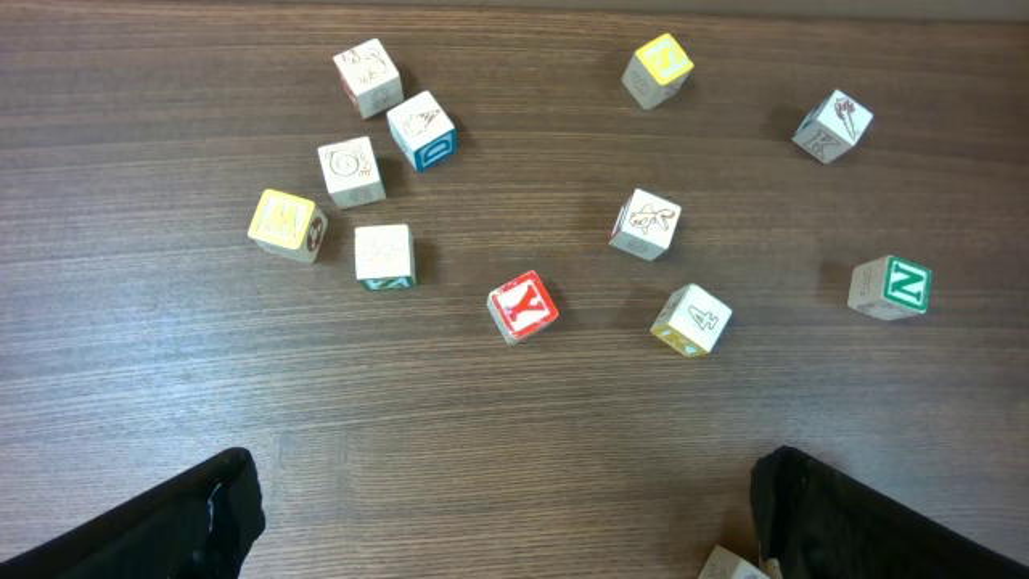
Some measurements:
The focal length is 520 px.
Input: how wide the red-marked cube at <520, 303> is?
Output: I'd put it at 0.034 m.
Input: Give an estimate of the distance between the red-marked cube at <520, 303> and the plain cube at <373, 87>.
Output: ~0.158 m
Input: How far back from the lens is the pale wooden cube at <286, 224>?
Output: The depth is 0.289 m.
